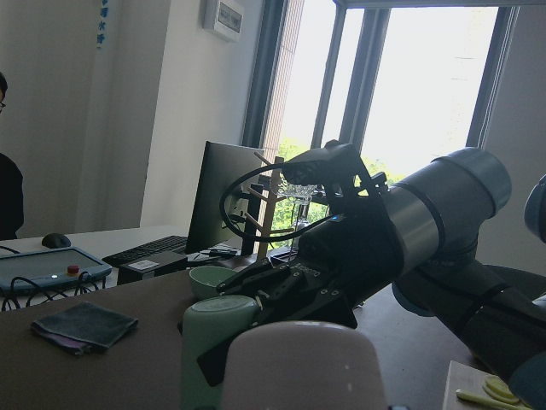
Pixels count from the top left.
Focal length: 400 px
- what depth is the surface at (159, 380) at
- 57.8 centimeters
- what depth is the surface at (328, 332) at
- 12.5 centimeters
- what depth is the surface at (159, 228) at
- 187.7 centimeters
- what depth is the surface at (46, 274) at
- 105.5 centimeters
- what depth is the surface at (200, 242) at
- 115.4 centimeters
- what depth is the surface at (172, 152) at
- 268.5 centimeters
